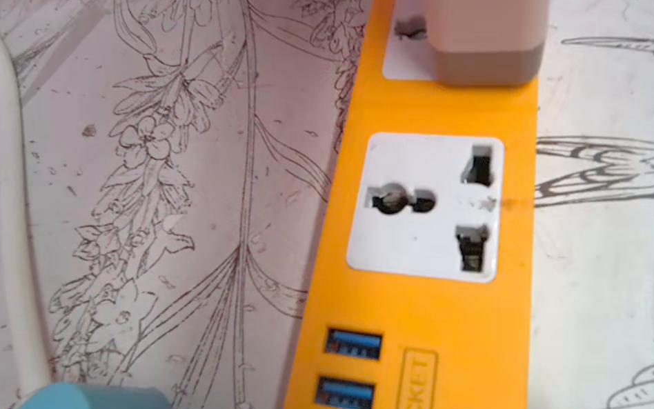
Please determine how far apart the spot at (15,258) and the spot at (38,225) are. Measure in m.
~0.012 metres
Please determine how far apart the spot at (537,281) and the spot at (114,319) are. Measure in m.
~0.125 metres
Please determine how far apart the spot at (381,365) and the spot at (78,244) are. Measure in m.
~0.120 metres
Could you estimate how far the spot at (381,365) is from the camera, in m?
~0.095 metres
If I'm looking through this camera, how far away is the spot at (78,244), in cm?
~17.1 centimetres
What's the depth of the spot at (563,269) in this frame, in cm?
~11.8 centimetres
